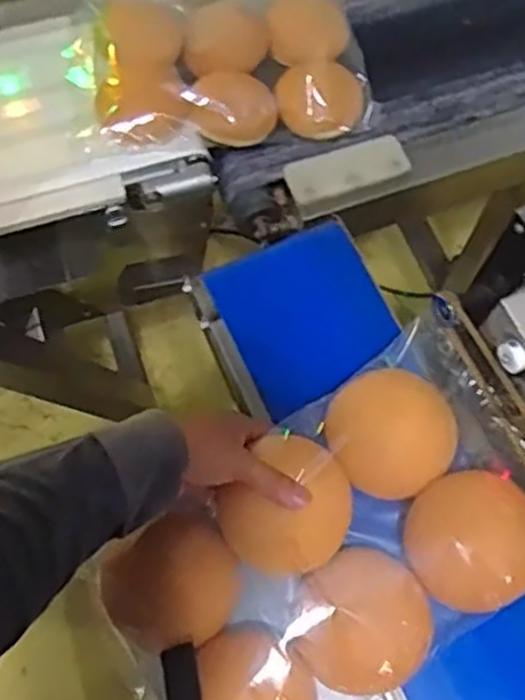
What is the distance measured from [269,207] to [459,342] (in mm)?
324

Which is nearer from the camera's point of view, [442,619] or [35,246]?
[442,619]

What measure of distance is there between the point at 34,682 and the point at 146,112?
38.12 inches

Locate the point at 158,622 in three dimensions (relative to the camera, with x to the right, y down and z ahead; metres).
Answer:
(-0.073, 0.191, 0.548)

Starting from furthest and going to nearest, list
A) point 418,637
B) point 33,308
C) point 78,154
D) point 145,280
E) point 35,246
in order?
1. point 145,280
2. point 35,246
3. point 33,308
4. point 78,154
5. point 418,637

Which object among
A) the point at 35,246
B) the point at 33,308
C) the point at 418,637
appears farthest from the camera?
the point at 35,246

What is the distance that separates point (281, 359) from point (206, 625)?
0.246 m

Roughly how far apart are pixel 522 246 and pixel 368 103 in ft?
1.111

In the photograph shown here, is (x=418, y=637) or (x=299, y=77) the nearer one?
(x=418, y=637)

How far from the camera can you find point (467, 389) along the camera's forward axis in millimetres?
613

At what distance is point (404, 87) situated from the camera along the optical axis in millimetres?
887

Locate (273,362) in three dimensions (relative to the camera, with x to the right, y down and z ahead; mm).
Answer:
(10, 11, 701)

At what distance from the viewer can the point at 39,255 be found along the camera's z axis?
1.177 m

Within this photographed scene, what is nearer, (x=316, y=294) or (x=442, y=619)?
(x=442, y=619)

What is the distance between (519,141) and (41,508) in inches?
27.63

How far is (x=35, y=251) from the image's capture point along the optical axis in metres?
1.174

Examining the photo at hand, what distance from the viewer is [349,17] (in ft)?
2.988

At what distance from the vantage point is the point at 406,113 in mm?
879

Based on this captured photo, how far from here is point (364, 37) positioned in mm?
899

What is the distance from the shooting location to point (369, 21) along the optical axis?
2.997 feet

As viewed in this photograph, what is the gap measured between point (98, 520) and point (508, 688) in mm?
339

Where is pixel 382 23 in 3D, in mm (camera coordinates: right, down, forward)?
(144, -391, 916)

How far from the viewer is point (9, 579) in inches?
16.84
